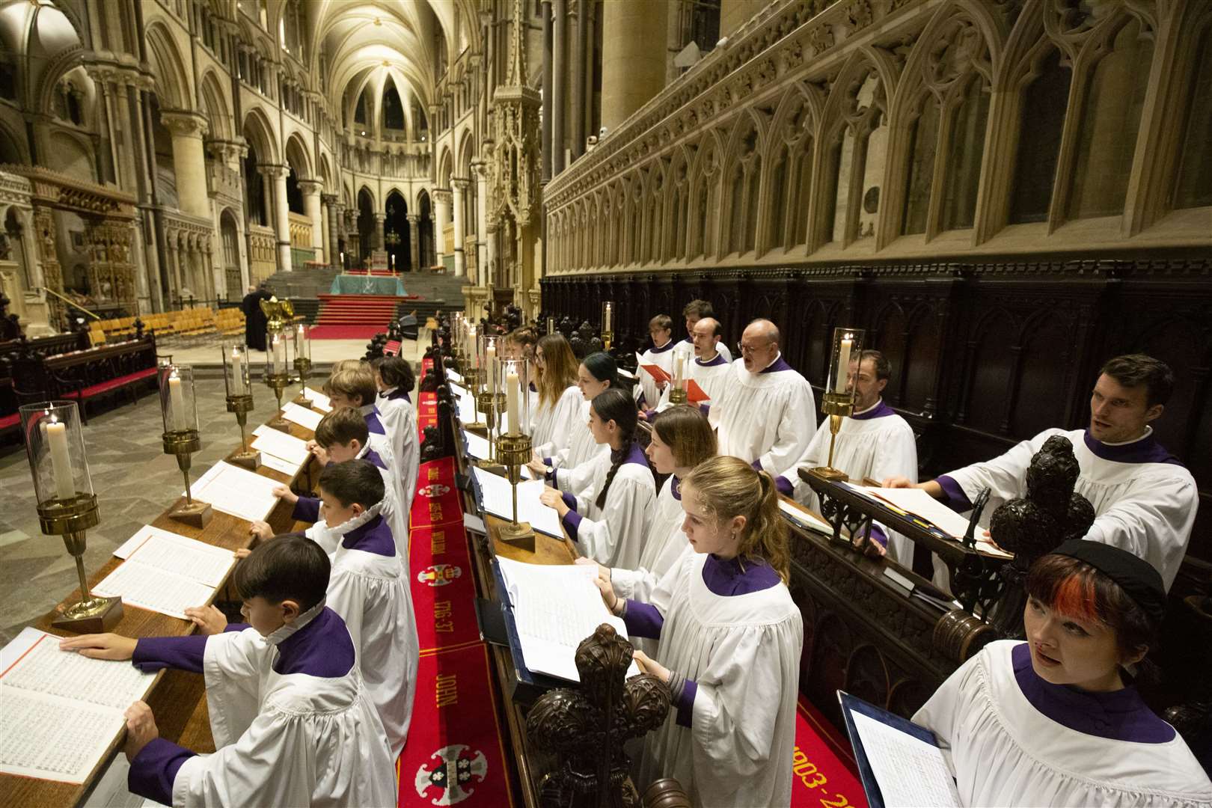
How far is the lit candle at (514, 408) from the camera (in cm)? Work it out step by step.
Edges: (513, 372), (513, 436)
Physical size ≈ 24.5 cm
Size in the image = 436 - 372 = 64 px
Focal length ≈ 570 px
Distance from the camera = focal length · physical size / size in the image = 570 · 24.5 / 64 = 218.2 cm
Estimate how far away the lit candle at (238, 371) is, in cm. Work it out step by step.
Edges: (234, 345), (239, 396)
Physical size ≈ 29.9 cm
Size in the image = √((239 - 234)² + (396 - 345)²) = 51 px
Distance from the camera = focal length · physical size / size in the image = 570 · 29.9 / 51 = 334.2 cm
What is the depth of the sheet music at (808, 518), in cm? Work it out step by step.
Edges: (778, 504), (833, 534)
Physical size ≈ 32.1 cm
Size in the image = √((833 - 778)² + (534 - 504)²) = 63 px
Distance from the camera = focal length · physical size / size in the image = 570 · 32.1 / 63 = 290.4 cm
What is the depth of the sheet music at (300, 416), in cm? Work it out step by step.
Edges: (281, 408), (318, 423)
Physical size ≈ 32.1 cm
Size in the image = √((318 - 281)² + (423 - 408)²) = 40 px
Distance from the camera = focal length · physical size / size in the image = 570 · 32.1 / 40 = 457.4 cm
